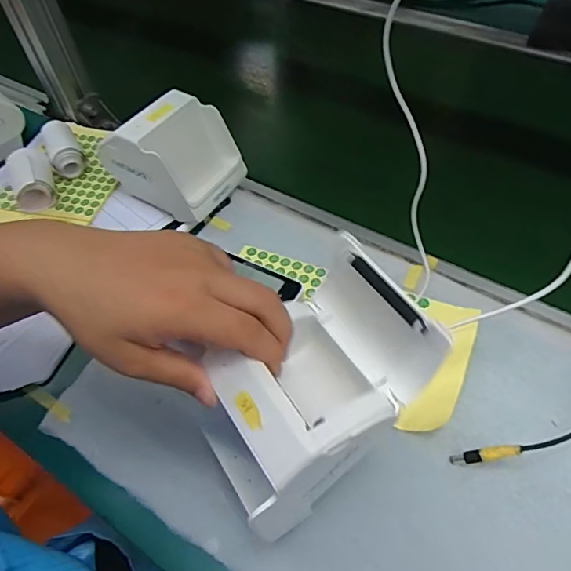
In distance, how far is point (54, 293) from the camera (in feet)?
0.785

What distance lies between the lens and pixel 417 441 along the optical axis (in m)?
0.356

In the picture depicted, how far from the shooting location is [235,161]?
50.9 centimetres

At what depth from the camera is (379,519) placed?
0.329 m

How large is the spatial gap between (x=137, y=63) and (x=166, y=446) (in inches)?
29.04

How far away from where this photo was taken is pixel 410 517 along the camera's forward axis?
329mm

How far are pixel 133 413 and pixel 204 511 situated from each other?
10.0 cm

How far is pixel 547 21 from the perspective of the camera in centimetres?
66.4

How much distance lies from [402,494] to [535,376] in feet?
0.476

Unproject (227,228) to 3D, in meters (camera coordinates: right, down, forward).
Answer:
(-0.059, -0.058, 0.497)

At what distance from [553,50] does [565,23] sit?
0.034 meters

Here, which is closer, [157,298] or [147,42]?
[157,298]

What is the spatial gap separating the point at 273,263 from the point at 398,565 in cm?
26.6

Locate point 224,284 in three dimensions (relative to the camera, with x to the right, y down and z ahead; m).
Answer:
(-0.031, -0.001, 0.253)

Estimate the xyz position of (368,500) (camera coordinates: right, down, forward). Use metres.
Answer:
(0.057, 0.147, 0.335)

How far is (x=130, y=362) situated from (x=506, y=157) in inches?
21.17

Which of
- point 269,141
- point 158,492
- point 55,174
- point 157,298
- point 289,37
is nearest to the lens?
point 157,298

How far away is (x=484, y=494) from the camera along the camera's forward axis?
336 millimetres

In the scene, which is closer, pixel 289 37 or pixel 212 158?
pixel 212 158

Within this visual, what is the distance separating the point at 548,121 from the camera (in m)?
0.705

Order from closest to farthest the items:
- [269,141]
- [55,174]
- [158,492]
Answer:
[158,492] < [55,174] < [269,141]

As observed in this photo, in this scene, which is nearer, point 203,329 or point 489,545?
point 203,329

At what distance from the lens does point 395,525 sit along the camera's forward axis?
1.070ft
